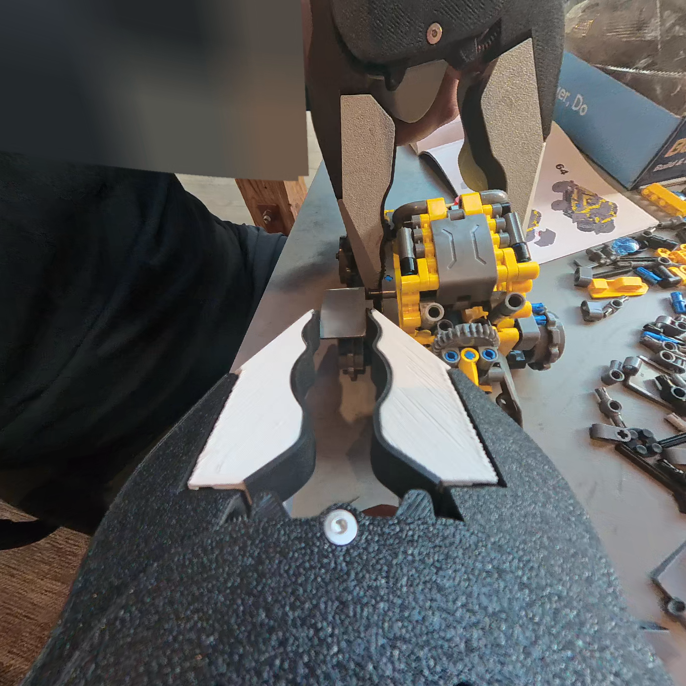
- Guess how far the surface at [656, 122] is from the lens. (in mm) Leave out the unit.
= 221
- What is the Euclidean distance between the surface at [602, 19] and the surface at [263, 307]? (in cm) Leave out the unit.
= 41.1
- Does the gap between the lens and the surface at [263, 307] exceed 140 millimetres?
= yes
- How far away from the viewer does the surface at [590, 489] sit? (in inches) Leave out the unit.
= 6.0
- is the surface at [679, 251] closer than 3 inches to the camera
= no
